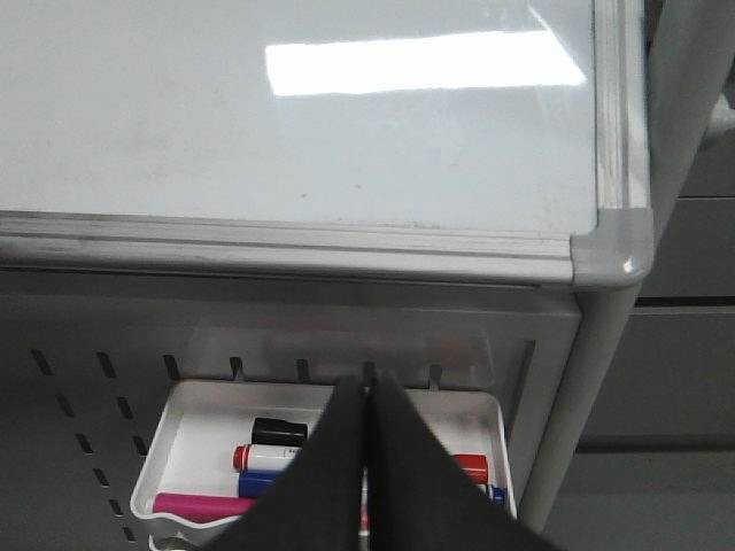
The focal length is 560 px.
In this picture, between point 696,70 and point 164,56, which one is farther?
point 164,56

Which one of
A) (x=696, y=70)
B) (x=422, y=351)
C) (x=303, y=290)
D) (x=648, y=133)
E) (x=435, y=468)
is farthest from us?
(x=422, y=351)

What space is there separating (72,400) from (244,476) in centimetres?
13.7

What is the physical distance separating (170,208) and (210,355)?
0.432 feet

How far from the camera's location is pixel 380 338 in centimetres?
32.3

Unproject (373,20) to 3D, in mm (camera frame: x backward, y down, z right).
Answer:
(-249, -107, 1)

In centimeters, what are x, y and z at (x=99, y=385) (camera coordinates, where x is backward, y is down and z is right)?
(-35.9, 7.7, -17.3)

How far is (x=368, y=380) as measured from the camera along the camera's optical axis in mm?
353

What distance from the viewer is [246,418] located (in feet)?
1.156

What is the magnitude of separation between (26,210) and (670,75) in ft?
0.850

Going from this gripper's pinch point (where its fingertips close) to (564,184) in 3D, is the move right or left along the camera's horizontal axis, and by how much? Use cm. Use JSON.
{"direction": "right", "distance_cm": 7.8}

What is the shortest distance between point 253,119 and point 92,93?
70 millimetres

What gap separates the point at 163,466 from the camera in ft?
1.090

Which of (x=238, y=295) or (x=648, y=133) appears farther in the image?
(x=238, y=295)

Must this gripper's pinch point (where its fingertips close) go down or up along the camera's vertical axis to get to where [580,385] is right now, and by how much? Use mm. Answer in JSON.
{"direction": "down", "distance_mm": 37}

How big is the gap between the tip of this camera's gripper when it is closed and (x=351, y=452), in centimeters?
3.5

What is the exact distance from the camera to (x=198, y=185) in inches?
9.30

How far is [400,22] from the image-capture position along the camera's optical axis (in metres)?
0.248

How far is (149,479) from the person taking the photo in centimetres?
31.9

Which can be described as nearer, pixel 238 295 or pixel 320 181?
pixel 320 181

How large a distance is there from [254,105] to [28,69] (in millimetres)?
97

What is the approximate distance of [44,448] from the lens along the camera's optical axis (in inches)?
16.16

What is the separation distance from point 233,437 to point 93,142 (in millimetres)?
194

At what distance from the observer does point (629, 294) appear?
10.48 inches

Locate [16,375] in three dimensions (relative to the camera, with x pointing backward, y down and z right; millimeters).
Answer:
(-355, 70, -223)

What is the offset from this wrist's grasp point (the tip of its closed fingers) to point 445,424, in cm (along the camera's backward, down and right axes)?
(-23.6, 6.9, 4.5)

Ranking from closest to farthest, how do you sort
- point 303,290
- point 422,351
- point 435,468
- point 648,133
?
point 435,468
point 648,133
point 303,290
point 422,351
